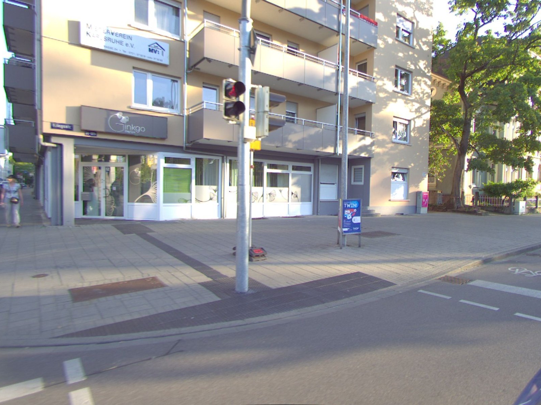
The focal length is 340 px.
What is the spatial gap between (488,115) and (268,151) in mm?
15777

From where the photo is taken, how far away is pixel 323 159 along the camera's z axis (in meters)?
17.4

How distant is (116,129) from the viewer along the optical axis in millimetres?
11684

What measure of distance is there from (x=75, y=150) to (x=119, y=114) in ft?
10.5

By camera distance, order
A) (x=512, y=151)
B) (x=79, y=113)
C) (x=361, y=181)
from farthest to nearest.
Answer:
(x=512, y=151) > (x=361, y=181) > (x=79, y=113)

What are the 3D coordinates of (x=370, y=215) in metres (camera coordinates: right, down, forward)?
(5.08, 0.62, 16.83)

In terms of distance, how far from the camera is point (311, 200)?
17.3m

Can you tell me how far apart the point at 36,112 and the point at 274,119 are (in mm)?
9475

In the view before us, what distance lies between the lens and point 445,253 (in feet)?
26.0

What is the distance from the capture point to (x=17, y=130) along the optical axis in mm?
16722

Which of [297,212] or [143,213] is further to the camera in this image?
[297,212]

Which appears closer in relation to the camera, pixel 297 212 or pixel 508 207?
pixel 297 212

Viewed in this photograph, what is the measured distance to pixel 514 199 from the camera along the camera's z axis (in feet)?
75.5

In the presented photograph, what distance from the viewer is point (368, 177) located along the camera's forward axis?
57.8ft

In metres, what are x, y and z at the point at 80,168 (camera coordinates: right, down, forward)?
(-7.43, -1.29, 13.52)

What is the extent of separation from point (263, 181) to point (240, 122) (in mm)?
10479

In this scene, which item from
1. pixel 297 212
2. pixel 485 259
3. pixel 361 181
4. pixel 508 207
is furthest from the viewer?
pixel 508 207

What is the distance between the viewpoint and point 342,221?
8.58 metres

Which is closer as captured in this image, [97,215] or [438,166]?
[97,215]

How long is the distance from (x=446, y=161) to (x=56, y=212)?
26.9m

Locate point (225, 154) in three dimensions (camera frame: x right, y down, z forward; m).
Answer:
(-1.91, -1.98, 14.27)

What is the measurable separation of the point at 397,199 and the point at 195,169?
1140 centimetres

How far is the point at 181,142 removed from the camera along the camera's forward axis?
43.0 feet
